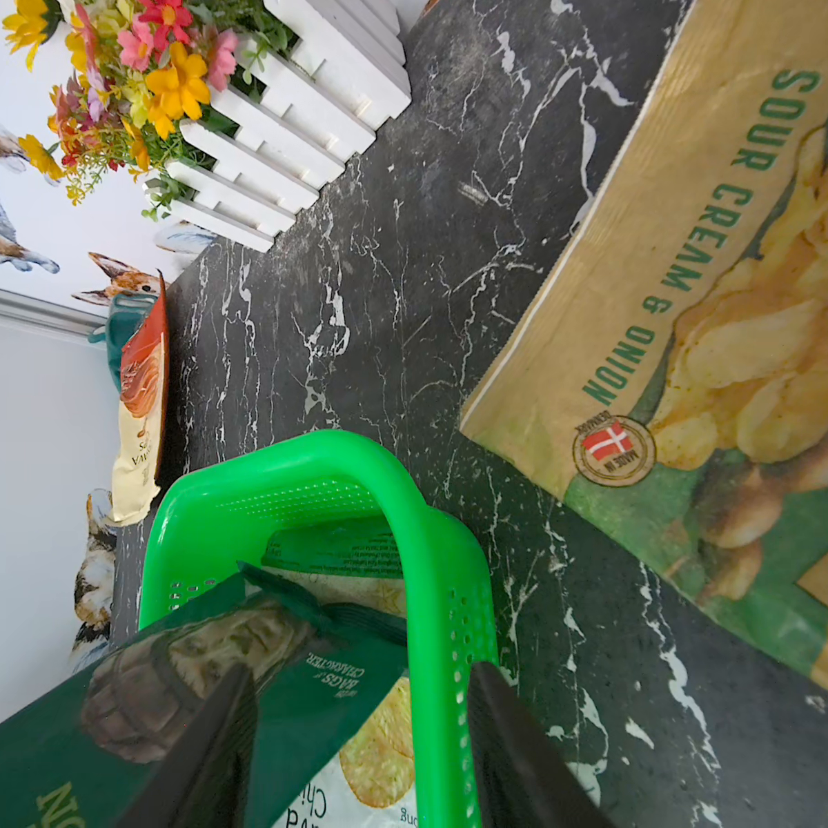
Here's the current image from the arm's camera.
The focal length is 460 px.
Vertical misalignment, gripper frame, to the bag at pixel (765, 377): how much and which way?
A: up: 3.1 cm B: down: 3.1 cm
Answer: A
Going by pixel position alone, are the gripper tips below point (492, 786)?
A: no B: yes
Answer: A
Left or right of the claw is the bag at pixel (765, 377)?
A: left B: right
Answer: B
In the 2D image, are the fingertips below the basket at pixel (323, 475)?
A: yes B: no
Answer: A
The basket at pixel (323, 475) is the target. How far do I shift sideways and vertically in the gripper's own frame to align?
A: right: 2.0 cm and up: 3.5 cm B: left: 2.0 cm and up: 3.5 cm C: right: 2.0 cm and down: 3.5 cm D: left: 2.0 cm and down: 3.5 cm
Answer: D
